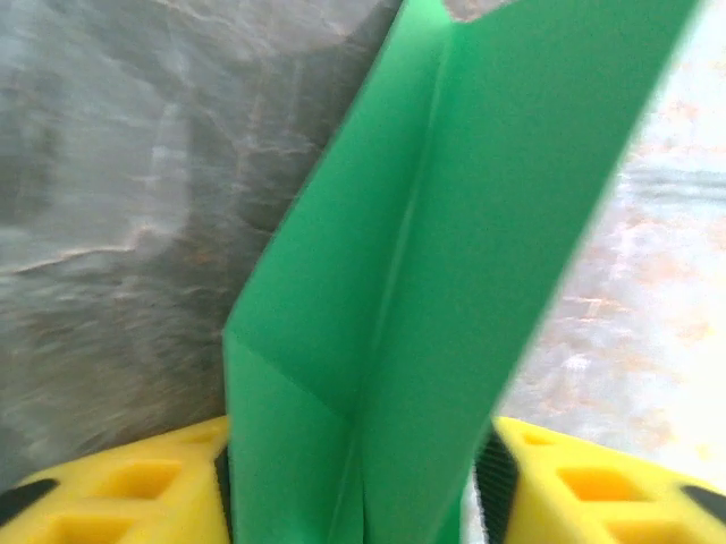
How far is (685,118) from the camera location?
26.1cm

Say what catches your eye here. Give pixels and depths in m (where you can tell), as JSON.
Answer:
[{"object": "grey stone-patterned table", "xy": [102, 170], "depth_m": 0.067}, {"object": "creased bright green paper sheet", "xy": [454, 227]}]

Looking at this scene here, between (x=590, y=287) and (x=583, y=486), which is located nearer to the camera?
(x=583, y=486)

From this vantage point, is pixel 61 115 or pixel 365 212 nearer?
pixel 61 115

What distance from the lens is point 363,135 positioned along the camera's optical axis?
94 millimetres

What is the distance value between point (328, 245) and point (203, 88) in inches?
1.44

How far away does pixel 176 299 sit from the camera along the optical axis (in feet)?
0.259

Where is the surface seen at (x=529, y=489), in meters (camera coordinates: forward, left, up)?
(0.066, -0.024, -0.033)

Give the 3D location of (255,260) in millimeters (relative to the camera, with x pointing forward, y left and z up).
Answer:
(88, 22, 2)

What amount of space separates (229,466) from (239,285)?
3.3cm

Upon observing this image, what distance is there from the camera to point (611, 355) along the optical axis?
257 millimetres

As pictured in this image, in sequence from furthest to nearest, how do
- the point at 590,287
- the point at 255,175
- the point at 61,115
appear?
the point at 590,287
the point at 255,175
the point at 61,115

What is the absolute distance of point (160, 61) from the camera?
0.227 ft

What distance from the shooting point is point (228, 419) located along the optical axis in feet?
0.281

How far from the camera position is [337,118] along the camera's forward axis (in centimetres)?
9.4

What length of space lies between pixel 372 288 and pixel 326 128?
35 mm

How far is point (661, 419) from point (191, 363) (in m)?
0.452

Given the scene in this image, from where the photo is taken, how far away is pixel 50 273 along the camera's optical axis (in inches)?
2.57
